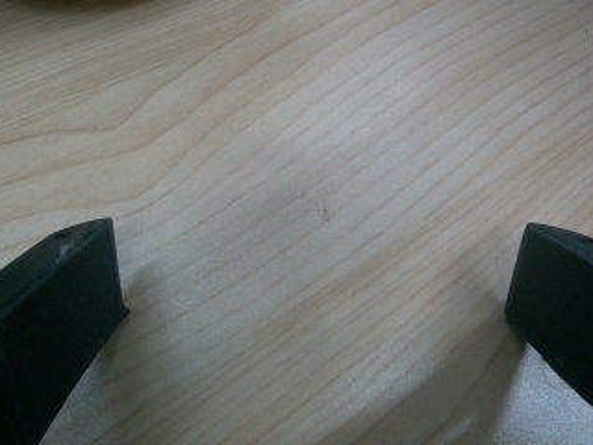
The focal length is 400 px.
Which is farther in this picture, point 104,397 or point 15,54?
point 15,54

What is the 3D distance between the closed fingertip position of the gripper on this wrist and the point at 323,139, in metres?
0.032

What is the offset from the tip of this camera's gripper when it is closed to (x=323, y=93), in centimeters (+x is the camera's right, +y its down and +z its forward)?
(0.4, -4.7, 1.1)

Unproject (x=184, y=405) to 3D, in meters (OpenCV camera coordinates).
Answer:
(-0.025, 0.040, 0.086)

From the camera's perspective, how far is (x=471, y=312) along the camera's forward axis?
0.099m

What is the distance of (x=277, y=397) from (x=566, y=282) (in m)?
0.061

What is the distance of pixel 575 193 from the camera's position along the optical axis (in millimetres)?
115

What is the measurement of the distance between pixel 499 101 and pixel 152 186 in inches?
4.23

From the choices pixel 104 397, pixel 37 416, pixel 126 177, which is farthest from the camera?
pixel 126 177

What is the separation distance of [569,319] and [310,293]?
0.052m

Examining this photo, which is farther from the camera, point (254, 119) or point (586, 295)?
point (254, 119)

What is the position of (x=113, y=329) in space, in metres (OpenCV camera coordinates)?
(-0.042, 0.024, 0.089)

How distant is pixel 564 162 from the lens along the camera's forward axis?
119 millimetres

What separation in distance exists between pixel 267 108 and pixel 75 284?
0.076 m

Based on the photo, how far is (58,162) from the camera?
110mm

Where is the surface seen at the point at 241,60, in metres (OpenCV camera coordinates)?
(-0.018, -0.053, 0.129)

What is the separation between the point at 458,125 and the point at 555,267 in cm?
5.9

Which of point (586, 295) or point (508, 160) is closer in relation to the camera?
point (586, 295)

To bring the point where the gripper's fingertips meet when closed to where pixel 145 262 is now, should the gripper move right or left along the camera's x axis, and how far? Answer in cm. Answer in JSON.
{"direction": "left", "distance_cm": 4.2}

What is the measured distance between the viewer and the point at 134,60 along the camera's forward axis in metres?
0.128

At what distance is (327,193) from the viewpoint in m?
0.110

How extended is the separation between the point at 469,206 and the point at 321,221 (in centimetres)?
4.1

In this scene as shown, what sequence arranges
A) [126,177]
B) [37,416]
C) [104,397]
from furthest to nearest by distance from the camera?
[126,177]
[104,397]
[37,416]

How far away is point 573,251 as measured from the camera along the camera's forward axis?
73 mm

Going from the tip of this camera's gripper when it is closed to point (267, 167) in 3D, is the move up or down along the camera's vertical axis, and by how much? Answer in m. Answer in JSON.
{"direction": "up", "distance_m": 0.023}

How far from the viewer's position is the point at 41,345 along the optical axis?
6.0 centimetres

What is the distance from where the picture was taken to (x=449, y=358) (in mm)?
94
